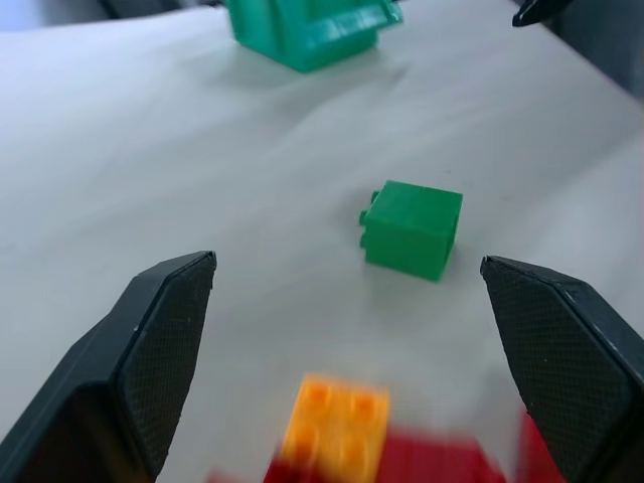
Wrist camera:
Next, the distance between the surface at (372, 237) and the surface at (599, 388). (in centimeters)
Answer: The distance is about 12.6 cm.
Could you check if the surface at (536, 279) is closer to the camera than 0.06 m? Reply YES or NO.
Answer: NO.
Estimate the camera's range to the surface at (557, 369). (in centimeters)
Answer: 7.2 cm.
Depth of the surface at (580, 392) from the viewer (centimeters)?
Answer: I'd say 6.6 cm.
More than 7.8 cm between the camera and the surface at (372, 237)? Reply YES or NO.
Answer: YES.
